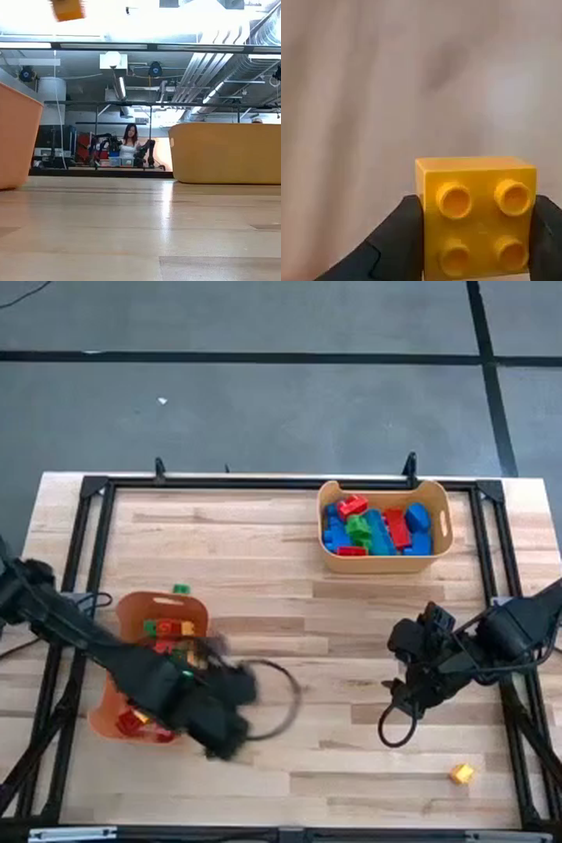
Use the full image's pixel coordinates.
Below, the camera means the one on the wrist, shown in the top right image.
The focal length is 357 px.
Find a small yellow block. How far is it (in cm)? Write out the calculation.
Pixel: (477, 217)
Opposite edges: (424, 220), (530, 216)
Size in pixels = √((530 - 424)² + (220 - 216)²) = 106 px
True size ≈ 2.8 cm
Distance from the camera = focal length × true size / size in pixels = 357 × 2.8 / 106 = 9.4 cm
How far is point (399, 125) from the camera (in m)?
0.286
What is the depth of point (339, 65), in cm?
29.8
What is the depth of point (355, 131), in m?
0.290
